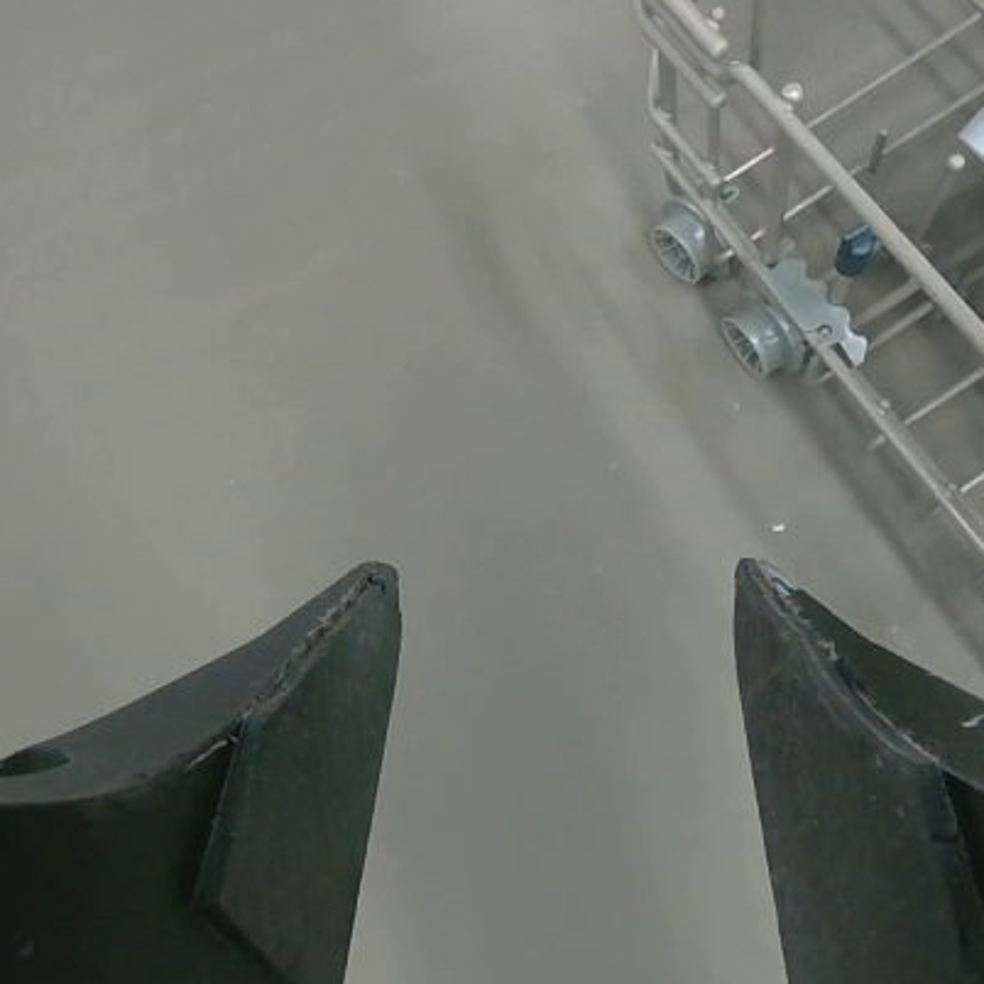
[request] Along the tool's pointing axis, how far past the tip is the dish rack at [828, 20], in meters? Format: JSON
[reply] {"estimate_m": 0.324}
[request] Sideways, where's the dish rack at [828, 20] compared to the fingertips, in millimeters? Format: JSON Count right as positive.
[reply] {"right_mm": 112}
